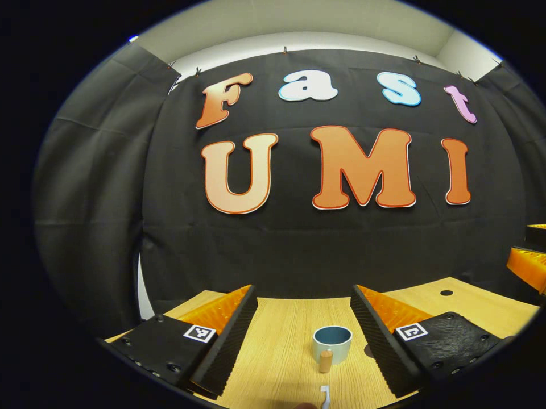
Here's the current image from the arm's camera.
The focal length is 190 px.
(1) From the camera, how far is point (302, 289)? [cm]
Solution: 63.9
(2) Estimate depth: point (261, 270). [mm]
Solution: 672
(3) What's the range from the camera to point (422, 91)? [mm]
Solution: 467
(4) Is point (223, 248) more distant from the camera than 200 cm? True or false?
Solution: false
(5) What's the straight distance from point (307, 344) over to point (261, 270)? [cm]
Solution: 37.6
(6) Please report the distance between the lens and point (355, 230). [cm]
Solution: 60.3
